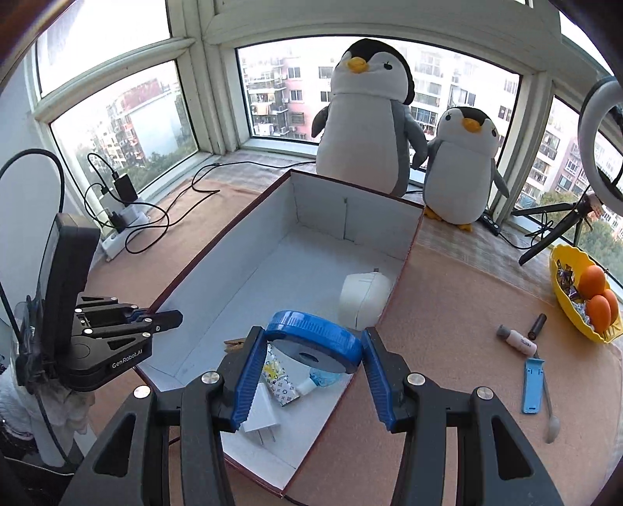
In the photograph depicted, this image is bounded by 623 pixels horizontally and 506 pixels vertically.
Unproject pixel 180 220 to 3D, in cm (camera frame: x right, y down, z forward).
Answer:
(-26.5, -10.1, 42.5)

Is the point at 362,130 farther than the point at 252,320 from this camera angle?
Yes

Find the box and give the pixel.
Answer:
(405, 249)

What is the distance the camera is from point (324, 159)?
0.40 metres

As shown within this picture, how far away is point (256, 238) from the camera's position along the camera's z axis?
0.31m

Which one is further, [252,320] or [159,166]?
[159,166]

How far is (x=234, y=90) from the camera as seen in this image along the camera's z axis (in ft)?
1.55

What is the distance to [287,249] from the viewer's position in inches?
14.08

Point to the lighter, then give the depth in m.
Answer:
(278,380), 0.229 m

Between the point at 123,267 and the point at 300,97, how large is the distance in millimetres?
540

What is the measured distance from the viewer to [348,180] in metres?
0.40

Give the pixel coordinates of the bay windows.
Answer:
[444, 79]

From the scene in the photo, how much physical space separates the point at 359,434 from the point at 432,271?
0.790ft

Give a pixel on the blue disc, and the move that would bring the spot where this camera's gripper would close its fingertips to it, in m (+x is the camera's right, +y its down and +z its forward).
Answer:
(313, 341), offset (-0.001, -0.008, -0.034)

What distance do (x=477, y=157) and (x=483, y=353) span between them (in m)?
0.28

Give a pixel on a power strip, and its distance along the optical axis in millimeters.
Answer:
[117, 244], 375 millimeters

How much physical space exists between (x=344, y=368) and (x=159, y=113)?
0.68 meters

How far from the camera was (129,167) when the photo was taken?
16.67 inches

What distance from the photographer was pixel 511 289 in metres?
0.29

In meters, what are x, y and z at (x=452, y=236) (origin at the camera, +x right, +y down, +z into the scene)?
(0.243, -0.059, 0.364)

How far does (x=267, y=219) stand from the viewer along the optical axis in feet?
1.02
